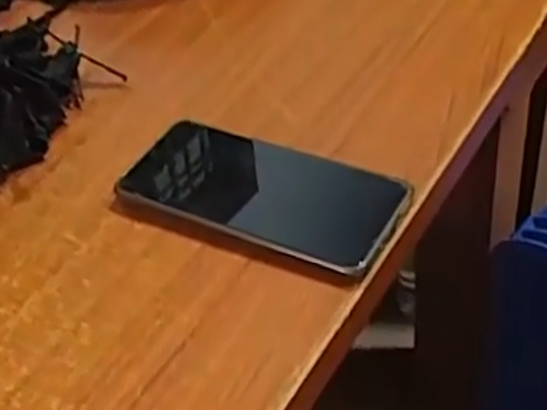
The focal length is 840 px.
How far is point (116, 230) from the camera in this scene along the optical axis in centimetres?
48.7

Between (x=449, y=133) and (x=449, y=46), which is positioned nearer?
(x=449, y=133)

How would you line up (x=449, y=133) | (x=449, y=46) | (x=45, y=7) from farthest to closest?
1. (x=45, y=7)
2. (x=449, y=46)
3. (x=449, y=133)

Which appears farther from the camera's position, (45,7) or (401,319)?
(401,319)

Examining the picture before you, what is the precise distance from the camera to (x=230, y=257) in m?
0.461

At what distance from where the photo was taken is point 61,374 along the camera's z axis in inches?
16.42

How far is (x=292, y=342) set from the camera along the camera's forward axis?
41.7 centimetres

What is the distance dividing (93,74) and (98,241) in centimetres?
17.0

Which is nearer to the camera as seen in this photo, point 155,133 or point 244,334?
point 244,334

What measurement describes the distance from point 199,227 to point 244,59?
18.9 centimetres

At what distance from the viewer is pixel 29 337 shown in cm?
43.5

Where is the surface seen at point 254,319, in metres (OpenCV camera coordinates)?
(-0.010, 0.059, 0.432)

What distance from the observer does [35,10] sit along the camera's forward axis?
0.690 m

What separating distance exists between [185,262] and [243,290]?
1.59 inches

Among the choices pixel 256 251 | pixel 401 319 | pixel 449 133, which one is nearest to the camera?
pixel 256 251

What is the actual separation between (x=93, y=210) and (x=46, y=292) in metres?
0.064

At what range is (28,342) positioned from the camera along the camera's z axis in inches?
17.02

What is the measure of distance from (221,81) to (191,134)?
0.292 feet

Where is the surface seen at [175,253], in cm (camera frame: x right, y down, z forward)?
(-5.5, 2.7, 47.2)

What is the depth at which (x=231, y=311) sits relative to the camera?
0.439 metres

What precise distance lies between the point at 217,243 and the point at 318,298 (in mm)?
68

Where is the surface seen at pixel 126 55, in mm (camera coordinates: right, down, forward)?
(-110, -112, 624)

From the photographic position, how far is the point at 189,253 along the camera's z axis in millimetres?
471
